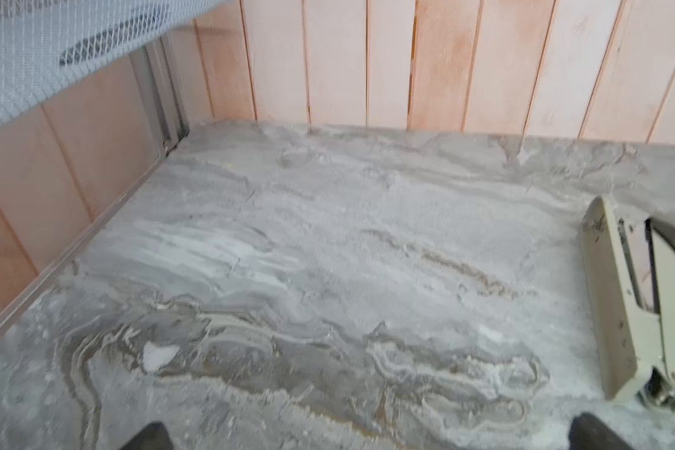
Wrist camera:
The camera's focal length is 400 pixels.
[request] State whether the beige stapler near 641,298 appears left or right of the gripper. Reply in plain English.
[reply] I'm going with right.
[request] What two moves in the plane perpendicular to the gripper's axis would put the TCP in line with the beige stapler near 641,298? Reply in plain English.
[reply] Go 6.7 inches to the right and 2.7 inches down.
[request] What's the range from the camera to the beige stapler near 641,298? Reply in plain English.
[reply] That's 9.7 inches.
